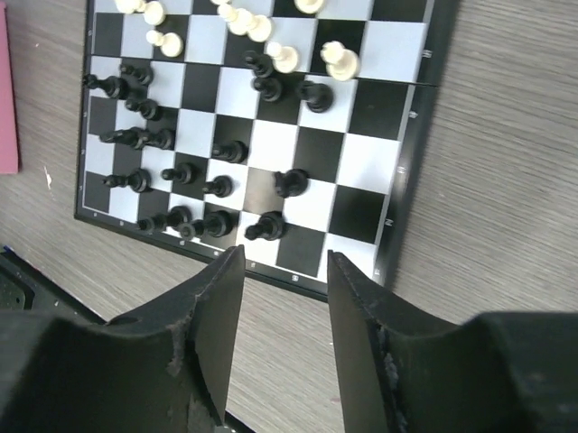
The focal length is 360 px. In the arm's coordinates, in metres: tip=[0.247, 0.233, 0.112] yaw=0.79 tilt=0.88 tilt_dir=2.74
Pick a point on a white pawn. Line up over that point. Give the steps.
White pawn: pixel (341, 60)
Going straight down, the gripper lands at: (338, 235)
Error right in the image ≈ 0.005 m
Error up in the image ≈ 0.100 m
Image right, in the arm's axes = (cos(yaw), sin(yaw)) = (cos(0.79), sin(0.79)) = (0.704, 0.710)
Image up, in the arm's axes = (-sin(yaw), cos(yaw)) = (-0.710, 0.704)
Move = error right · image right + error up · image up = 0.005 · (0.704, 0.710) + 0.100 · (-0.710, 0.704) = (-0.067, 0.074) m
New position = tip + move = (0.247, 0.233) + (-0.067, 0.074) = (0.180, 0.307) m
Distance to move = √((-0.067)² + 0.074²) = 0.100 m
Lined up to begin with (within 0.02 m)? 0.100 ≥ 0.02, so no
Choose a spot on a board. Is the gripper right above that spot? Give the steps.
Board: pixel (359, 149)
Going straight down, the gripper lands at: (338, 235)
Error right in the image ≈ 0.013 m
Error up in the image ≈ 0.052 m
Image right, in the arm's axes = (cos(yaw), sin(yaw)) = (cos(0.79), sin(0.79)) = (0.704, 0.710)
Image up, in the arm's axes = (-sin(yaw), cos(yaw)) = (-0.710, 0.704)
Move = error right · image right + error up · image up = 0.013 · (0.704, 0.710) + 0.052 · (-0.710, 0.704) = (-0.028, 0.046) m
New position = tip + move = (0.247, 0.233) + (-0.028, 0.046) = (0.219, 0.279) m
Distance to move = √((-0.028)² + 0.046²) = 0.054 m
Lined up (within 0.02 m)? 0.054 ≥ 0.02, so no
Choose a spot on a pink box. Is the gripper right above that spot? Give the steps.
Pink box: pixel (9, 144)
Going straight down, the gripper lands at: (338, 235)
Error right in the image ≈ -0.336 m
Error up in the image ≈ 0.069 m
Image right, in the arm's axes = (cos(yaw), sin(yaw)) = (cos(0.79), sin(0.79)) = (0.704, 0.710)
Image up, in the arm's axes = (-sin(yaw), cos(yaw)) = (-0.710, 0.704)
Move = error right · image right + error up · image up = -0.336 · (0.704, 0.710) + 0.069 · (-0.710, 0.704) = (-0.286, -0.190) m
New position = tip + move = (0.247, 0.233) + (-0.286, -0.190) = (-0.039, 0.043) m
Distance to move = √((-0.286)² + (-0.190)²) = 0.343 m
Lined up (within 0.02 m)? 0.343 ≥ 0.02, so no
